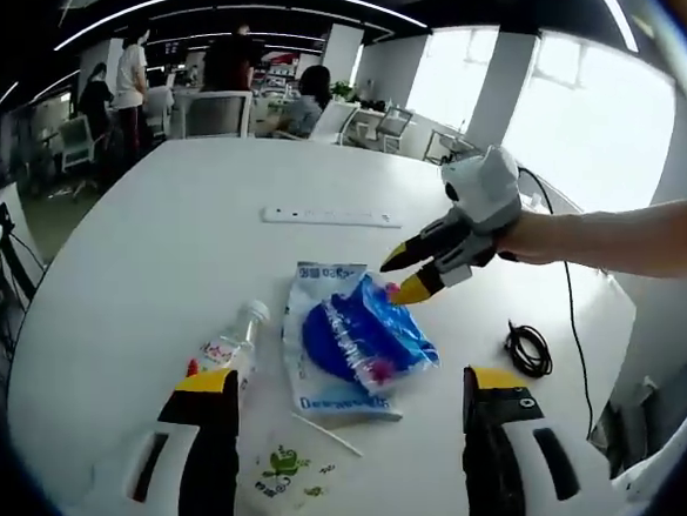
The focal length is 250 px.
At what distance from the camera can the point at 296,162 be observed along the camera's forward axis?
0.696 m

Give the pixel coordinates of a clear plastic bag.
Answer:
[347, 336]

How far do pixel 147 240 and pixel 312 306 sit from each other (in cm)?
30.8

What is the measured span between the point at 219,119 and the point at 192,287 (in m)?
1.382

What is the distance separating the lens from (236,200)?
467mm

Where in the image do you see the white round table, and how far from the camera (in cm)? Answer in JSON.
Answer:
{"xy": [145, 253], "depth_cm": 30.1}

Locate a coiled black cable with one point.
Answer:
(530,349)

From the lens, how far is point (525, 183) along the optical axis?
195.0cm

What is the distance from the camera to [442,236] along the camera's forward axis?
0.912 ft

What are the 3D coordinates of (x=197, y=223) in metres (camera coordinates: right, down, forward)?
(-0.259, -0.061, 0.385)

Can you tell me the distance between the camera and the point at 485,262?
0.792 ft

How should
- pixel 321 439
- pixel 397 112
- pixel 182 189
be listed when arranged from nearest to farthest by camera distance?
pixel 321 439 < pixel 182 189 < pixel 397 112

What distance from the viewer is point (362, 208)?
0.546 meters

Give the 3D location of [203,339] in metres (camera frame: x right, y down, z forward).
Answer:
(-0.157, 0.089, 0.236)

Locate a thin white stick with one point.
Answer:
(328, 433)

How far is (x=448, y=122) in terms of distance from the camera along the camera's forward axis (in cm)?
298.4

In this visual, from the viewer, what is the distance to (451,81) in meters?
2.764

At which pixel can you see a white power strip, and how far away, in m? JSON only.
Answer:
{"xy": [331, 218], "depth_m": 0.486}

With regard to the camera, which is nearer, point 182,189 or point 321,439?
point 321,439

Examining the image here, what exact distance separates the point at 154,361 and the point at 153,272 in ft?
0.475

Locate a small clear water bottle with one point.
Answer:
(229, 349)

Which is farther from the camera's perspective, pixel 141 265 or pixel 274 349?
pixel 141 265

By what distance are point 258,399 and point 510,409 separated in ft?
0.715
